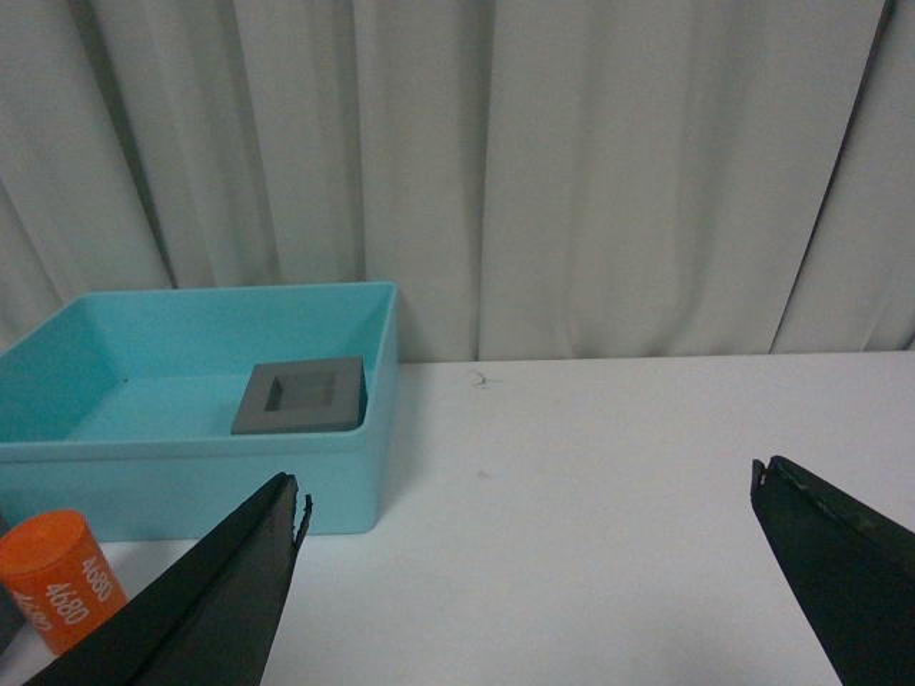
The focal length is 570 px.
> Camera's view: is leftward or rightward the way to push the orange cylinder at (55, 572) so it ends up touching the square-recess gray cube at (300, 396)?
rightward
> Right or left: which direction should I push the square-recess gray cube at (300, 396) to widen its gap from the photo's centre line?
left
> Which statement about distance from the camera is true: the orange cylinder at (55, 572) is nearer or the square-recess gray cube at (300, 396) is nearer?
the orange cylinder is nearer
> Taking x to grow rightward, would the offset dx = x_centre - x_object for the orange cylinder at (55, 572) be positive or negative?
positive
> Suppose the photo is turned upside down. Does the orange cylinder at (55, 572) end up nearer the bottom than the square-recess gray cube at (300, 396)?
no
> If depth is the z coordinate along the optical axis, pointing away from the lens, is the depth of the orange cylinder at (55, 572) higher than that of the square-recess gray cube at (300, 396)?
no
